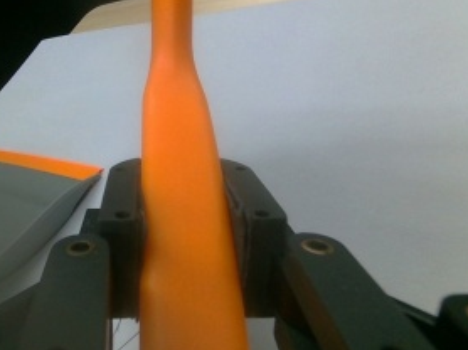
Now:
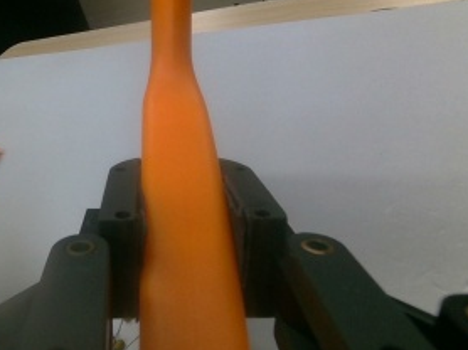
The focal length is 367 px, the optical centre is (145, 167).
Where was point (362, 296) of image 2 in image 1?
on the gripper
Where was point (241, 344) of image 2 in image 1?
on the gripper
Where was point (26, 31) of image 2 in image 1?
out of view
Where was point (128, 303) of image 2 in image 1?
on the gripper
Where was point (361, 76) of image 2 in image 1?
out of view
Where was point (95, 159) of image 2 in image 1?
hidden
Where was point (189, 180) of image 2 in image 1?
moved
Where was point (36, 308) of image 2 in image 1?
on the gripper
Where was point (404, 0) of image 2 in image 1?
out of view
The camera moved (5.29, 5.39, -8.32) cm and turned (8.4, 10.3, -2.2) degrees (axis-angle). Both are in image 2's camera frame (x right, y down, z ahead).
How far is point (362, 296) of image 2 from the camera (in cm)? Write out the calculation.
Same point in image 1: it moves with the camera, so can't triangulate
Estimated depth ≈ 5.6 cm
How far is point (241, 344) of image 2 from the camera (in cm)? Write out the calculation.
Same point in image 1: it moves with the camera, so can't triangulate
Estimated depth ≈ 6.7 cm
